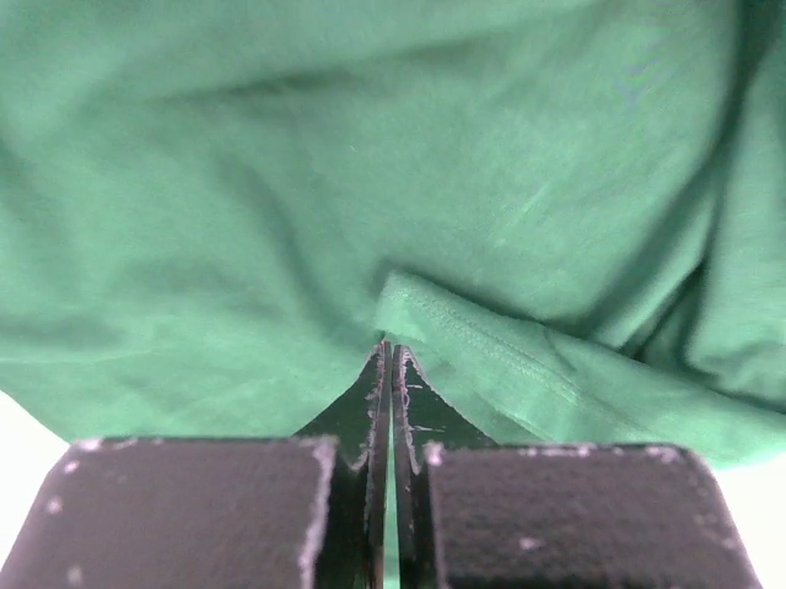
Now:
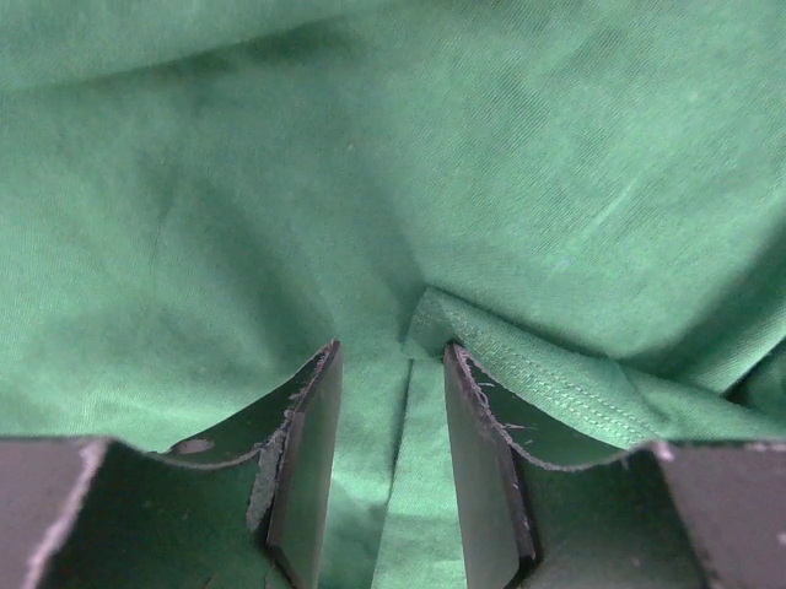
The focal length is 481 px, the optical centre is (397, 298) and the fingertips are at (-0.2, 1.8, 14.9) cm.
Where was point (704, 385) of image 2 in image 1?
[604, 341]
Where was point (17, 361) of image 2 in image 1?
[100, 291]
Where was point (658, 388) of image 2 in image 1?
[569, 344]
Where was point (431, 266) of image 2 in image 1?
[404, 237]
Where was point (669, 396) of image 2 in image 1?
[577, 351]
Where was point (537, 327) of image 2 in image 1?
[479, 289]
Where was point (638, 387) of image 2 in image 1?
[553, 343]
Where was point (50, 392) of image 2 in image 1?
[121, 316]
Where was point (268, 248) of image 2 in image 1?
[289, 218]
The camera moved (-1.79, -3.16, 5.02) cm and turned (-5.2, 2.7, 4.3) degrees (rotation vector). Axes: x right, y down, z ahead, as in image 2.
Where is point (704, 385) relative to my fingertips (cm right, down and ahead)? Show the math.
Same point in image 1: (604, 341)
Lens distortion: small
Corrected for the turn = (604, 341) rotated by (5.2, -2.7, -4.3) degrees = (578, 282)
Disparity in x = 578 - 704 = -126 px
Pixels from centre = 578 - 397 = 181 px
Depth = (focal length · move right - pixels from centre · move ahead) / disparity = (481 · (-1.79) - 181 · 5.02) / (-126) = (-860.99 - 908.62) / (-126) = -1769.61 / (-126) = 14.0 cm
Right of the camera = (x - centre x) · depth / focal length = (704 - 397) · 14.0 / 481 = 8.9 cm
Down from the camera = (y - centre y) · depth / focal length = (385 - 298) · 14.0 / 481 = 2.5 cm
From the fingertips = (right, down, depth) - fingertips = (8.9, 2.5, 14.0) - (-0.2, 1.8, 14.9) = (9.1, 0.7, -0.9) cm
Between the fingers? no
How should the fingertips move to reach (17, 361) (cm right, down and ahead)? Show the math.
Same point in image 1: (100, 291)
Lens distortion: small
Corrected for the turn = (100, 291) rotated by (5.2, -2.7, -4.3) degrees = (65, 270)
Disparity in y = 270 - 361 = -91 px
Pixels from centre = 270 - 298 = -28 px
Depth = (focal length · move down - pixels from centre · move ahead) / disparity = (481 · (-3.16) - (-28) · 5.02) / (-91) = (-1519.96 - (-140.56)) / (-91) = -1379.4 / (-91) = 15.2 cm
Right of the camera = (x - centre x) · depth / focal length = (17 - 397) · 15.2 / 481 = -12.0 cm
Down from the camera = (y - centre y) · depth / focal length = (361 - 298) · 15.2 / 481 = 2.0 cm
From the fingertips = (right, down, depth) - fingertips = (-12.0, 2.0, 15.2) - (-0.2, 1.8, 14.9) = (-11.8, 0.2, 0.3) cm
Between the fingers? no
